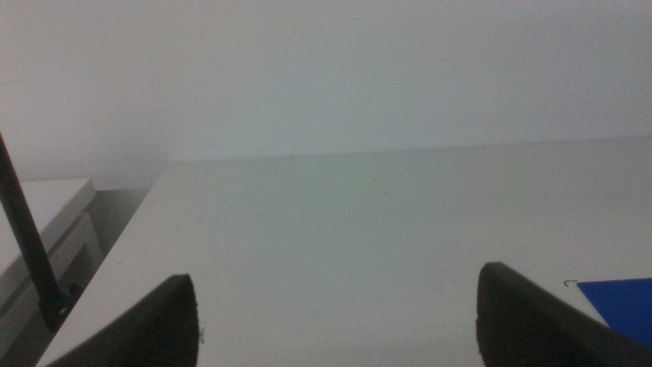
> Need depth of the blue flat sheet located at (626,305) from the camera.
14.0 inches
